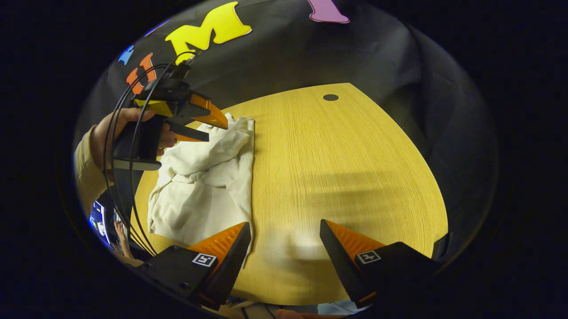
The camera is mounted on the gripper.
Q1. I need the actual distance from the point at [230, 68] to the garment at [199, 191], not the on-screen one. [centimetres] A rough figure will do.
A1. approx. 54 centimeters

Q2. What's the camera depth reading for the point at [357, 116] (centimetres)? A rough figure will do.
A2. approx. 36 centimeters

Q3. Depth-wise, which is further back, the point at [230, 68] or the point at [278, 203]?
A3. the point at [230, 68]

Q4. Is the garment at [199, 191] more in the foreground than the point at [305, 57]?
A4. yes

